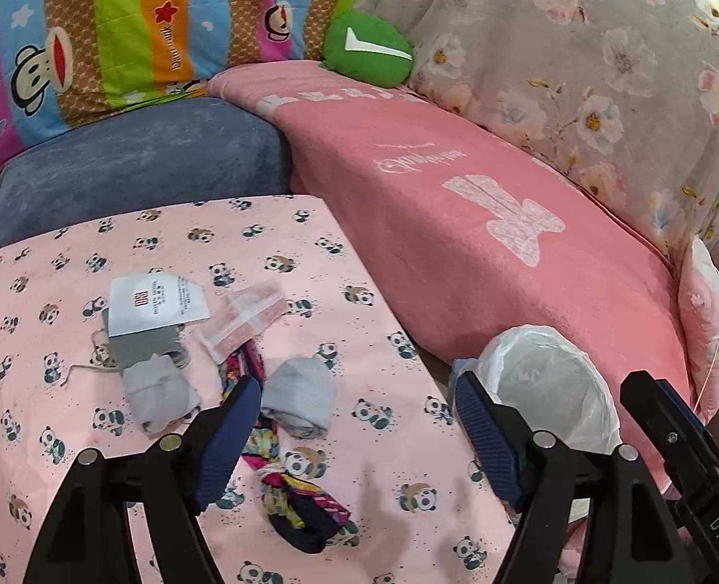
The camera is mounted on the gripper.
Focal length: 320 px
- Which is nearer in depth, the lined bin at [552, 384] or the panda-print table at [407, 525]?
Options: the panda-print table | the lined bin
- the panda-print table
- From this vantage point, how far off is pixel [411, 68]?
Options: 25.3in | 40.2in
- 40.2in
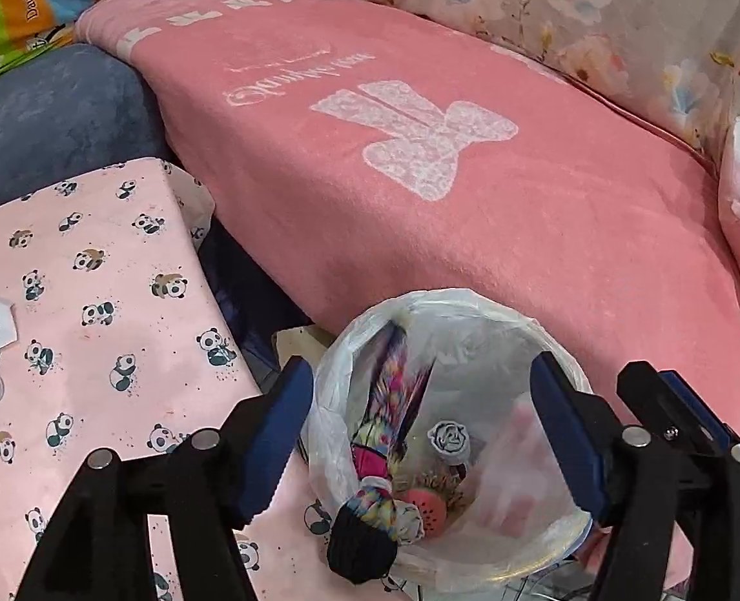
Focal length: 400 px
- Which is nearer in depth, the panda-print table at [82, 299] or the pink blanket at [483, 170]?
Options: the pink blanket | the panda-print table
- the panda-print table
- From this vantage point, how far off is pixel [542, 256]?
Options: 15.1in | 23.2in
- 15.1in
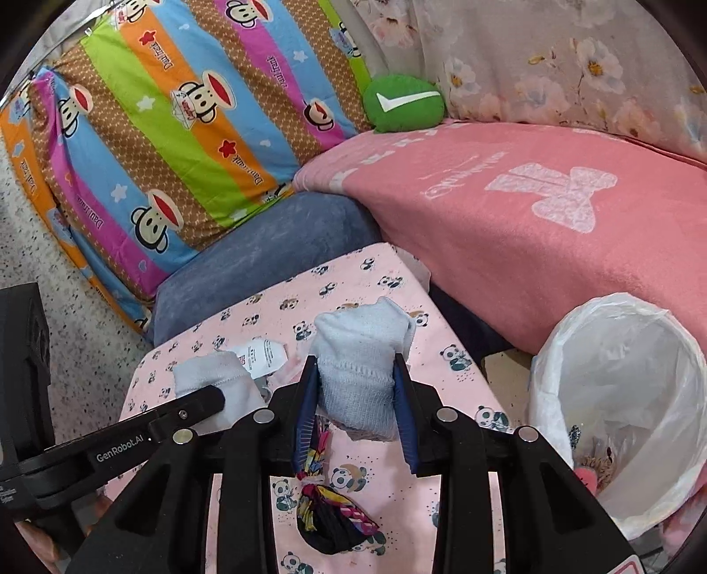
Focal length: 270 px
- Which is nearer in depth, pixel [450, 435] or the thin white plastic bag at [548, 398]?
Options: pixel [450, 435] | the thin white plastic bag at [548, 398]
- pixel [450, 435]
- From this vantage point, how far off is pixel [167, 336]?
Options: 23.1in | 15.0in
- 23.1in
